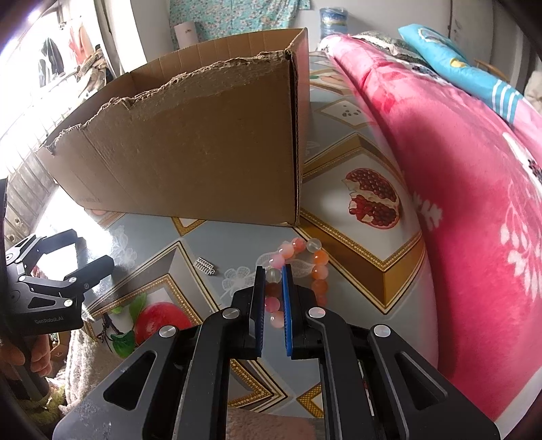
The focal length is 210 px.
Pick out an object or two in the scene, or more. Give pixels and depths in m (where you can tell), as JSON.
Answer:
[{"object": "bead bracelet", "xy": [298, 270]}, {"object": "small silver spring-like clasp", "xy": [205, 266], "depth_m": 0.135}, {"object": "pink blanket", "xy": [457, 169]}, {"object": "cardboard box", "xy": [203, 162], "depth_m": 0.103}]

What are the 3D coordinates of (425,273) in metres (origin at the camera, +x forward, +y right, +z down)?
(0.123, 0.111, 0.038)

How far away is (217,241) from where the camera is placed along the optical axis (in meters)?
0.146

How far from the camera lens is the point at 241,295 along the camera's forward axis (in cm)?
9.2

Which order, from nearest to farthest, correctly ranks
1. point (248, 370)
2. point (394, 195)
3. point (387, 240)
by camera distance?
point (248, 370) → point (387, 240) → point (394, 195)

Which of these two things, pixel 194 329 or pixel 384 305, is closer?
pixel 194 329

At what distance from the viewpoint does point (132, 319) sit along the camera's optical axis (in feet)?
0.372

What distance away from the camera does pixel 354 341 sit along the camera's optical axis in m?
0.066

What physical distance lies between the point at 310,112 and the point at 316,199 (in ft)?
0.475

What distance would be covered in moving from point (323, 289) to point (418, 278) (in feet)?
0.231

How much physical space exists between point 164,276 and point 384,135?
0.323 metres

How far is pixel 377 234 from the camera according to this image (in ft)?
0.441

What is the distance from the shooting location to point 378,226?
0.138 m

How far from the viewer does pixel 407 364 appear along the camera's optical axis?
48mm

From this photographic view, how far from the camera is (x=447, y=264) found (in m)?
0.140

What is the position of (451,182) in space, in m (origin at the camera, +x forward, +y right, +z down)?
(0.149, 0.171, -0.040)

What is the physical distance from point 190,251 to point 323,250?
0.311ft

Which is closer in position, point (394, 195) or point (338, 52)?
point (394, 195)
